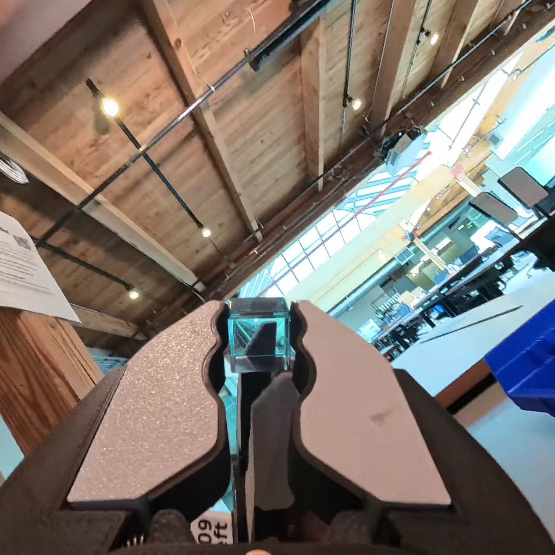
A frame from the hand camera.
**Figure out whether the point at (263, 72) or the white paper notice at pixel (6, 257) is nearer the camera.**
white paper notice at pixel (6, 257)

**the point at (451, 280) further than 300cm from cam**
yes

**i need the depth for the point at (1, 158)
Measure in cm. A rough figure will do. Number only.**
218

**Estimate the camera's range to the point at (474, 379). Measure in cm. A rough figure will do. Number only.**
69

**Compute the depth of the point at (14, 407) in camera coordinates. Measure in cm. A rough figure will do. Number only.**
72

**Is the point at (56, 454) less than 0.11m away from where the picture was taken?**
yes

